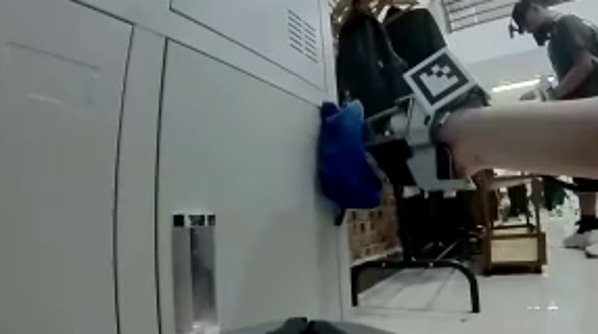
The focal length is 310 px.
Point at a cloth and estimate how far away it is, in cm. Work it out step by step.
Location: (348, 159)
Endpoints: (327, 101), (358, 209)
Apparent size = sqrt((358 - 327)**2 + (209 - 101)**2) = 112 px
Real size ~ 15.5 cm
Depth = focal length * real size / apparent size = 310 * 15.5 / 112 = 42.9 cm
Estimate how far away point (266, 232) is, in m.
0.309
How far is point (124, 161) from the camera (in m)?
0.200
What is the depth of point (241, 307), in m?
0.266
